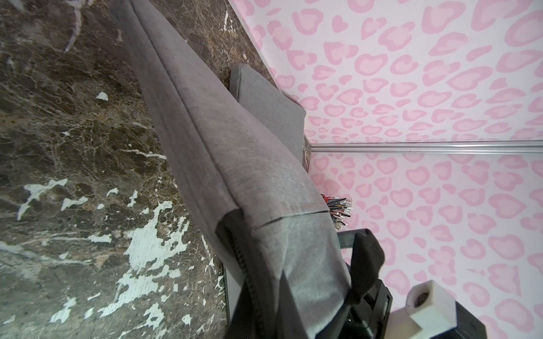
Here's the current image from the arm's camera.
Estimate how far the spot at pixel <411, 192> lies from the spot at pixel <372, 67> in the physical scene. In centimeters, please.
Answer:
48.9 centimeters
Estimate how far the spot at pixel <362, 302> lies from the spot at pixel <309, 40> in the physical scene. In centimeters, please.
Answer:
49.5 centimeters
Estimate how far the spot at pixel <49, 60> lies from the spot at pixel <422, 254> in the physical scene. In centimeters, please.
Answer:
95.5 centimeters
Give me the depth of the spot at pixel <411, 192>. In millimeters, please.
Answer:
717 millimeters
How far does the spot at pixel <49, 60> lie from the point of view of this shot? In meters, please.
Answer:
0.177 meters
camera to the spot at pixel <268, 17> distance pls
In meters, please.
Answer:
0.429 meters
